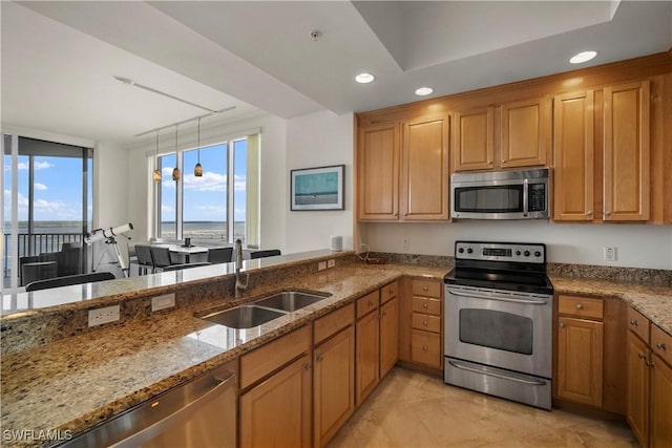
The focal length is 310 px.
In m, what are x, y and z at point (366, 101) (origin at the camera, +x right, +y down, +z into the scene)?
(0.30, -1.20, 3.00)

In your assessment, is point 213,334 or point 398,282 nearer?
point 213,334

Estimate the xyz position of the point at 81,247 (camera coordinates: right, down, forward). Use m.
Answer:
(-4.39, 0.40, 5.30)

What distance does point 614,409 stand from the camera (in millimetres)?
2078

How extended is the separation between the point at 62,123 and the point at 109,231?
6.23 feet

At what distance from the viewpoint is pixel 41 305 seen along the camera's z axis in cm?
121

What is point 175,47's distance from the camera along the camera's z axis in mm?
2113

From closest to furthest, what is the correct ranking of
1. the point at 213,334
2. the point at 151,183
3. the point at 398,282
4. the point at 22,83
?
1. the point at 213,334
2. the point at 398,282
3. the point at 22,83
4. the point at 151,183

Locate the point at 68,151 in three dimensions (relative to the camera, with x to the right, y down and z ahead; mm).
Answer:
(-4913, -1332, 5656)

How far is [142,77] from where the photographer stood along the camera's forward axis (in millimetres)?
3211

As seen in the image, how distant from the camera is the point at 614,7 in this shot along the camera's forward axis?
170 cm

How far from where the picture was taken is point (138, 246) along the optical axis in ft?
15.7

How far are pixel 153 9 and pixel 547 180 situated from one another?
2.93 meters

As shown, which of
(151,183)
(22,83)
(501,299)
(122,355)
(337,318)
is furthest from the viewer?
(151,183)

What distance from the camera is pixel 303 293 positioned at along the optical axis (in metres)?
2.14

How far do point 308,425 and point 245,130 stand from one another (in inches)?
162

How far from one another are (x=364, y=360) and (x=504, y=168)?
1.96 meters

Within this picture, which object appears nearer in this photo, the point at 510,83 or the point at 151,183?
the point at 510,83

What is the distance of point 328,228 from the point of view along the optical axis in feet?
11.5

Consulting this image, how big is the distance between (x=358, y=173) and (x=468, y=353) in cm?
198

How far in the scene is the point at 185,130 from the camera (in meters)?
5.25

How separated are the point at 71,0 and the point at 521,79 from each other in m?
3.07

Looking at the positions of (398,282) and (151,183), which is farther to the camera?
(151,183)
